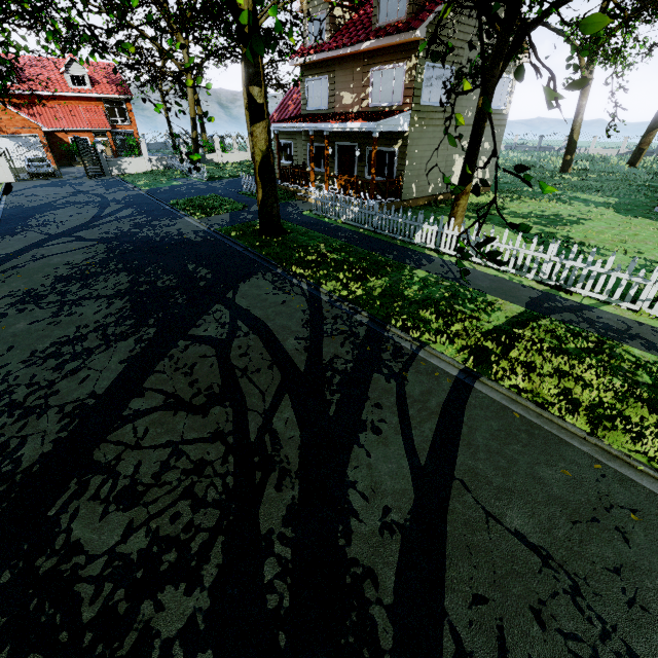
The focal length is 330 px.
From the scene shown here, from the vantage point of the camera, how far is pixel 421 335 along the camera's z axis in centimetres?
652

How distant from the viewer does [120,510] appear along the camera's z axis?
141 inches

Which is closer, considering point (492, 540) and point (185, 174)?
point (492, 540)

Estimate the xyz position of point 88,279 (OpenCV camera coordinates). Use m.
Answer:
(-6.56, -1.36, 8.98)

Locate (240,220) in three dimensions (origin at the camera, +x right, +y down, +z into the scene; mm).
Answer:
(-3848, -4693, 14234)

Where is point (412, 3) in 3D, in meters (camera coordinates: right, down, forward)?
(3.09, -11.99, 12.12)

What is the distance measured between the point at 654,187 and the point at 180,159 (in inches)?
1098

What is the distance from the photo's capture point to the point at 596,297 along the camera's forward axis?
759 centimetres

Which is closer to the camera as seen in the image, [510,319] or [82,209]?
[510,319]

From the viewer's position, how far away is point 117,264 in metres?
9.90

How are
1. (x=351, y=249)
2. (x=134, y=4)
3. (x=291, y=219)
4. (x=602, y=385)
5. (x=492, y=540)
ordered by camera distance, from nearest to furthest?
(x=492, y=540) → (x=602, y=385) → (x=134, y=4) → (x=351, y=249) → (x=291, y=219)

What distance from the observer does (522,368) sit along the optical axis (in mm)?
5602

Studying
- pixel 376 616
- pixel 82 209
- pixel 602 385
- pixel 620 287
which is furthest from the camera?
pixel 82 209

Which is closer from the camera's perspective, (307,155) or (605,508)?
(605,508)

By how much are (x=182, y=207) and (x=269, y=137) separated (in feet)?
25.1

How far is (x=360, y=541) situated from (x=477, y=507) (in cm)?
137

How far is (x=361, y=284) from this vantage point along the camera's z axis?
8.57 metres

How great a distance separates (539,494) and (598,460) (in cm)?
112

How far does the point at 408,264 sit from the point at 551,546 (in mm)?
7486

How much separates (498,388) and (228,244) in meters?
9.87

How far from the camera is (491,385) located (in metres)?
5.31

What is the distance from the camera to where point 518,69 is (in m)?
2.40

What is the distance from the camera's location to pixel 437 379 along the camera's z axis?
546 cm
